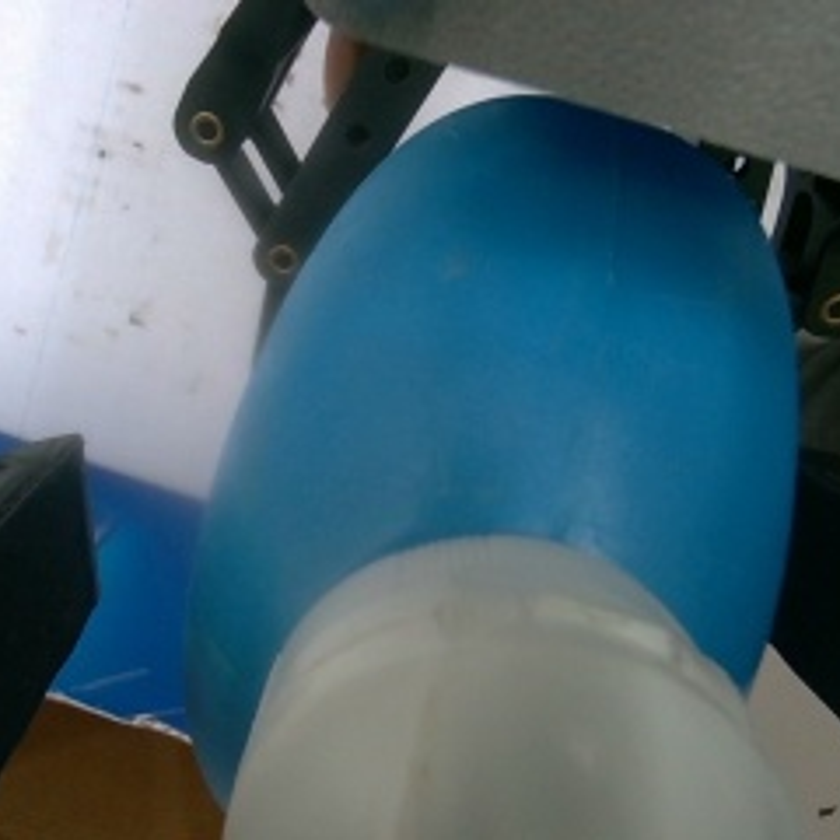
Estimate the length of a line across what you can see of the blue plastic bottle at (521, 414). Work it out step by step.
Physical span ≈ 6.7 cm
Edge pixels: (218, 478), (794, 358)
Apparent span = √((794 - 218)² + (478 - 358)²) = 588 px
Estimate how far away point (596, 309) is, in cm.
7.7
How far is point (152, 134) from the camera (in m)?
0.339
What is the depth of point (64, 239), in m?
0.355
